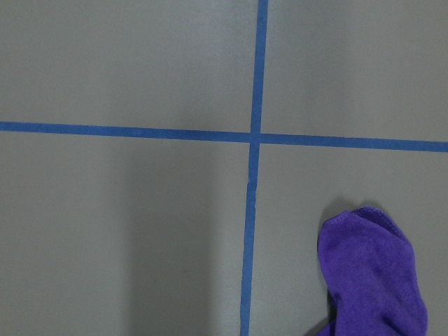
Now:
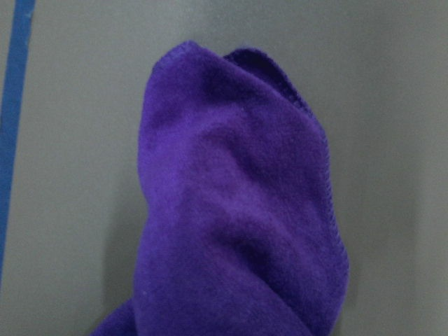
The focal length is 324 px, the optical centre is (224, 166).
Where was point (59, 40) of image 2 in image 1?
[269, 201]
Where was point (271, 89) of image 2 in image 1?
[385, 231]
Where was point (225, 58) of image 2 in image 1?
[361, 216]
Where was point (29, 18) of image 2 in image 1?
[253, 191]
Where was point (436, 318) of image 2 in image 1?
out of view
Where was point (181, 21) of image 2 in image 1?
[330, 188]
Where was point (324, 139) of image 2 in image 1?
[412, 251]
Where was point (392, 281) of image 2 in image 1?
out of view
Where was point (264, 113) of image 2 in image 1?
[382, 242]
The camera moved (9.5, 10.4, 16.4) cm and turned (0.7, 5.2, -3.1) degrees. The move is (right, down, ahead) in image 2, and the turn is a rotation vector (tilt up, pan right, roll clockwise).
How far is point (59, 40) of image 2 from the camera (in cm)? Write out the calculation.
In image 1: (269, 201)
Lens distortion: small
Corrected for the turn = (269, 201) rotated by (-0.7, -5.2, 3.1) degrees = (237, 206)
Shift in x = 237 - 59 = 178 px
Pixels from centre = 237 - 224 = 13 px
Depth = (focal length · move right - pixels from centre · move ahead) / shift = (324 · 9.5 - 13 · 16.4) / 178 = (3078 - 213.2) / 178 = 2864.8 / 178 = 16.1 cm
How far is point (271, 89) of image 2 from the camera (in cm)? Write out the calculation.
In image 1: (385, 231)
Lens distortion: small
Corrected for the turn = (385, 231) rotated by (-0.7, -5.2, 3.1) degrees = (347, 240)
Shift in y = 240 - 89 = 151 px
Pixels from centre = 240 - 166 = 74 px
Depth = (focal length · move down - pixels from centre · move ahead) / shift = (324 · 10.4 - 74 · 16.4) / 151 = (3369.6 - 1213.6) / 151 = 2156 / 151 = 14.3 cm
